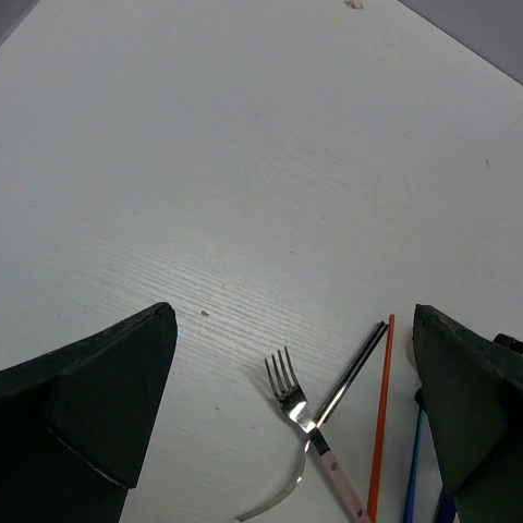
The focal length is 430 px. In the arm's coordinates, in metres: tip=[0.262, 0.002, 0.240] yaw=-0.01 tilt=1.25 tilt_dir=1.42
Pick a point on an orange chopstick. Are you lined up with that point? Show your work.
Orange chopstick: at (373, 503)
Spot straight below the gripper: (190, 370)
Error right in the picture: about 0.166 m
Error up in the picture: about -0.108 m
Picture right, in the arm's axes = (cos(yaw), sin(yaw)) = (cos(-0.01), sin(-0.01)) = (1.000, -0.010)
Picture up, in the arm's axes = (-sin(yaw), cos(yaw)) = (0.010, 1.000)
Move = error right * picture right + error up * picture up = 0.166 * (1.000, -0.010) + (-0.108) * (0.010, 1.000) = (0.165, -0.110) m
New position = tip + move = (0.262, 0.002) + (0.165, -0.110) = (0.427, -0.108) m
Distance to move = sqrt(0.165^2 + (-0.110)^2) = 0.198 m
Lined up (within 0.02 m)? 0.198 >= 0.02, so no
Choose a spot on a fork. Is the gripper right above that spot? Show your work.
Fork: at (288, 391)
Spot straight below the gripper: (190, 370)
Error right in the picture: about 0.083 m
Error up in the picture: about -0.015 m
Picture right, in the arm's axes = (cos(yaw), sin(yaw)) = (cos(-0.01), sin(-0.01)) = (1.000, -0.010)
Picture up, in the arm's axes = (-sin(yaw), cos(yaw)) = (0.010, 1.000)
Move = error right * picture right + error up * picture up = 0.083 * (1.000, -0.010) + (-0.015) * (0.010, 1.000) = (0.083, -0.016) m
New position = tip + move = (0.262, 0.002) + (0.083, -0.016) = (0.345, -0.014) m
Distance to move = sqrt(0.083^2 + (-0.016)^2) = 0.085 m
Lined up (within 0.02 m)? 0.085 >= 0.02, so no
